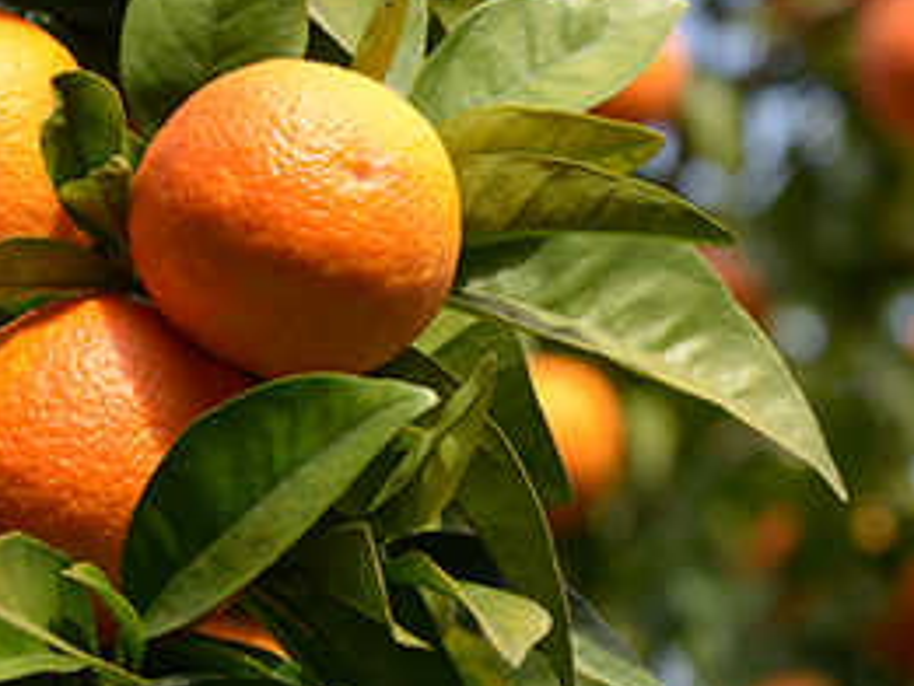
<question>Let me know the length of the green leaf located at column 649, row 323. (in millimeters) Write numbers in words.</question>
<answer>ninety-eight millimetres</answer>
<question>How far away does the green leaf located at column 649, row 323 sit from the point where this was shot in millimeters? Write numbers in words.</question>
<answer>five hundred ninety-one millimetres</answer>
